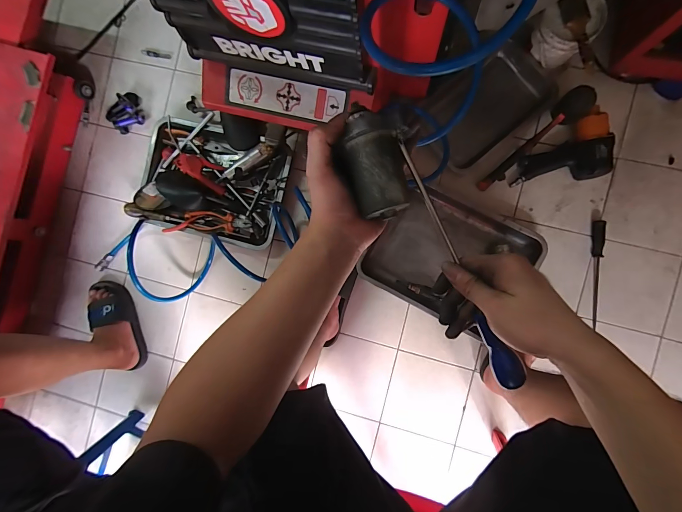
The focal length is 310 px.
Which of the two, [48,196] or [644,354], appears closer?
[644,354]

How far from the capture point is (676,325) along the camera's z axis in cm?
73.7

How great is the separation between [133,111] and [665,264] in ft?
4.774

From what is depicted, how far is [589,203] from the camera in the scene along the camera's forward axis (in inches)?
30.45

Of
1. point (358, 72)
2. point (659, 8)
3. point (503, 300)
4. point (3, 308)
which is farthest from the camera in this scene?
point (3, 308)

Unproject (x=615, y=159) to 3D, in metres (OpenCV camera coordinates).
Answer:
(0.685, -0.238, 0.766)

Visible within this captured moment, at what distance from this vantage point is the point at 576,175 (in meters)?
0.752

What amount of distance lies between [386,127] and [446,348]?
26.80 inches

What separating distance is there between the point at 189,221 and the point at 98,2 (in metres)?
0.738

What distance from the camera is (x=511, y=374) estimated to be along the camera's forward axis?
32.4 centimetres

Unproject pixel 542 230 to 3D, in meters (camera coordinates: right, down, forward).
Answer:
(0.509, -0.064, 0.775)

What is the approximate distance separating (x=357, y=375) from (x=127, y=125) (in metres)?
0.968

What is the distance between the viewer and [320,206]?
287mm

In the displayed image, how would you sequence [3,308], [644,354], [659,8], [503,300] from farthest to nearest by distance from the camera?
[3,308]
[644,354]
[659,8]
[503,300]

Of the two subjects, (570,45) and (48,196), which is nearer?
(570,45)

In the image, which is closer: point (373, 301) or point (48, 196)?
point (373, 301)

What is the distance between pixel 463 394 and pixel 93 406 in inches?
42.14

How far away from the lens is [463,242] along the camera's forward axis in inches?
31.99

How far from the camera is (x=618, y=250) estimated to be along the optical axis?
2.467 feet

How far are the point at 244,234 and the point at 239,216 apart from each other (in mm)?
63

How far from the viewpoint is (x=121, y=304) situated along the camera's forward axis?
2.977 ft

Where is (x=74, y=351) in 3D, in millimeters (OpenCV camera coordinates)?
(-589, 213, 707)

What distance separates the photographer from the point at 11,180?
76.9 cm
